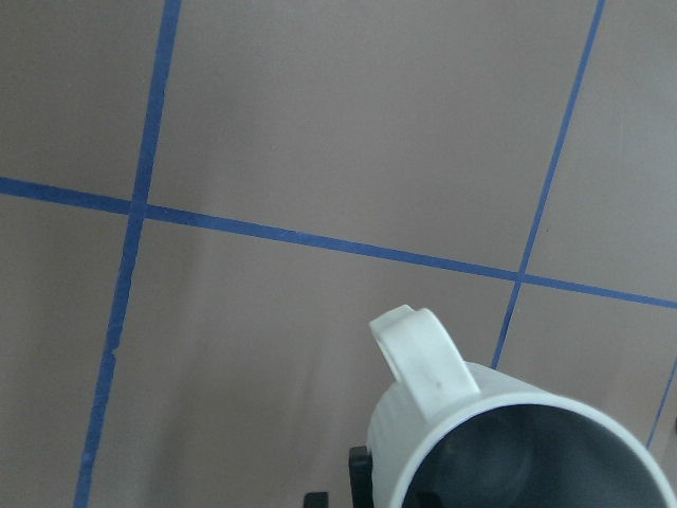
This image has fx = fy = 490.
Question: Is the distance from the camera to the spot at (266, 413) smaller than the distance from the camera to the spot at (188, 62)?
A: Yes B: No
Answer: B

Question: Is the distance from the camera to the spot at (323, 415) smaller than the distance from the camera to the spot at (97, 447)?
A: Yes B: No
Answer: B

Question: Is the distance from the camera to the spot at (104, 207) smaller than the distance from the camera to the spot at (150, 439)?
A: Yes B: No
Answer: A

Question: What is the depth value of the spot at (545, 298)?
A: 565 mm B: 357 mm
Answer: A

